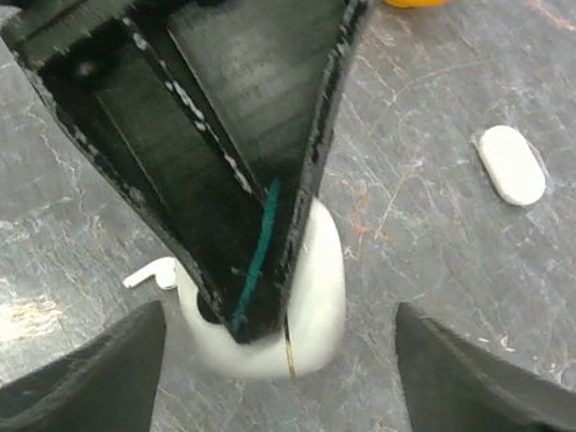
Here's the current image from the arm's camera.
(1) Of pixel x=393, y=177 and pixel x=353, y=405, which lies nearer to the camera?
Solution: pixel x=353, y=405
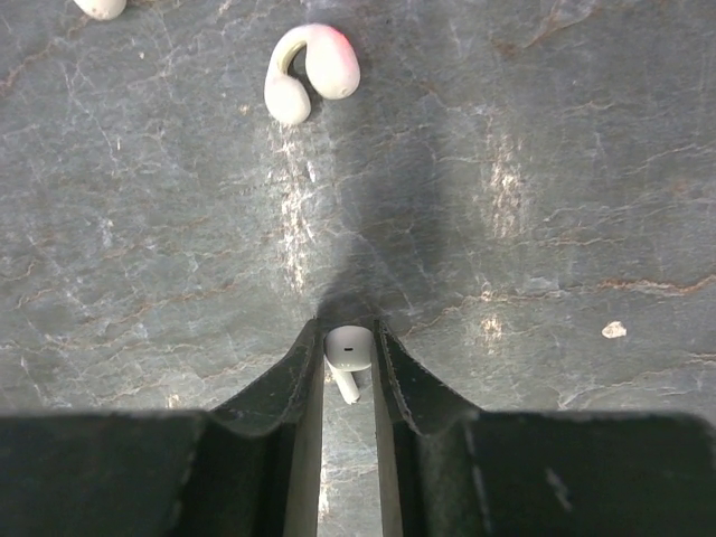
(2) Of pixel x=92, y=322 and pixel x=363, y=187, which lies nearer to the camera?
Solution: pixel x=363, y=187
